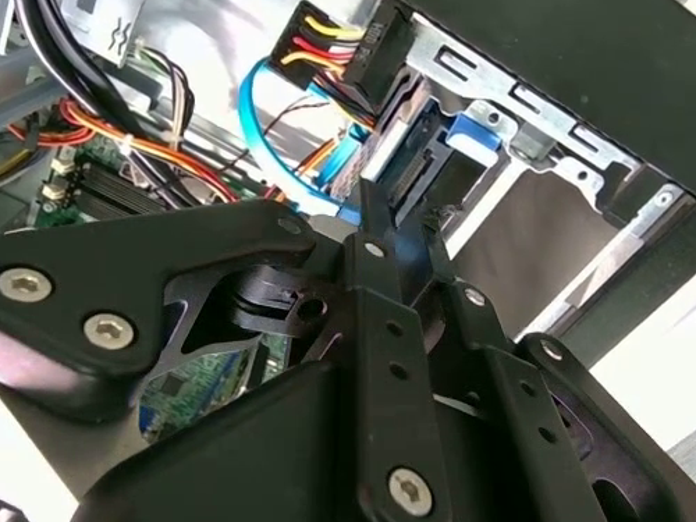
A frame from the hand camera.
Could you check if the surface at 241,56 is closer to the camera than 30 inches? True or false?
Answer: true
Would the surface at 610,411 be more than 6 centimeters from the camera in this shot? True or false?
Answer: true
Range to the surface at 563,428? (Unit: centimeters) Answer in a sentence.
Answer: In this image, the depth of the surface at 563,428 is roughly 9 centimeters.
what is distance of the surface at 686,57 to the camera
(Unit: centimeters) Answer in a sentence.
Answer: Relative to the camera, the surface at 686,57 sits at a depth of 14 centimeters.
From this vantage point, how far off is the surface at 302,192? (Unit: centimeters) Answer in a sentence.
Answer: The surface at 302,192 has a depth from the camera of 18 centimeters.
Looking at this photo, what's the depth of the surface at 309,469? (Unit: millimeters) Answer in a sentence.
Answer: From where the picture was taken, the surface at 309,469 is about 69 millimeters away.
